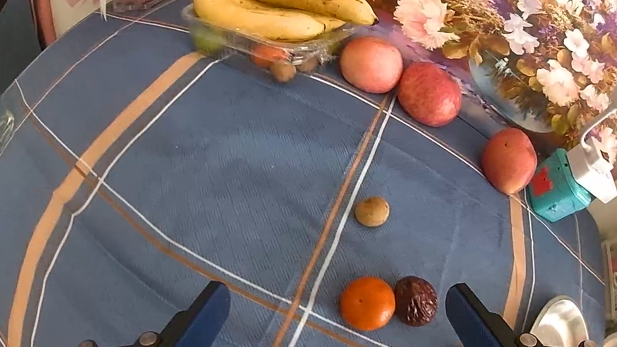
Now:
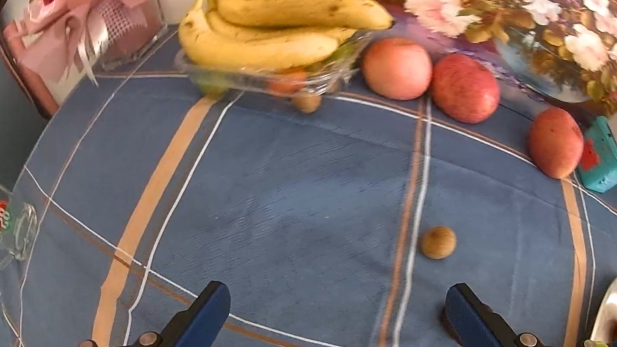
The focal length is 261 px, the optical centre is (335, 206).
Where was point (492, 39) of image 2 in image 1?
[466, 58]
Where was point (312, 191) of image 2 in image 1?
[266, 143]
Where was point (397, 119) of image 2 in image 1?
[360, 104]
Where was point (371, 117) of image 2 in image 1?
[336, 98]
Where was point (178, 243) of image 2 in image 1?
[136, 163]
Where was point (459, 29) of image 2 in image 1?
[437, 43]
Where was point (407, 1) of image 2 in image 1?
[397, 9]
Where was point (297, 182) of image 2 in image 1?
[254, 132]
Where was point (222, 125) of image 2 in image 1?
[204, 75]
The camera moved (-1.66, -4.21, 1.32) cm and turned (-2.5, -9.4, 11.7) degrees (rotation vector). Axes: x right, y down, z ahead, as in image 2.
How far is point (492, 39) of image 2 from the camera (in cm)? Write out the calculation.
Match in image 1: (466, 58)
Lens distortion: too large to triangulate
Depth by eye ~ 21.2 cm
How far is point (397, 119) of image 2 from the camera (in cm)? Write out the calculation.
Match in image 1: (360, 104)
Lens distortion: too large to triangulate
Depth by eye ~ 23.9 cm
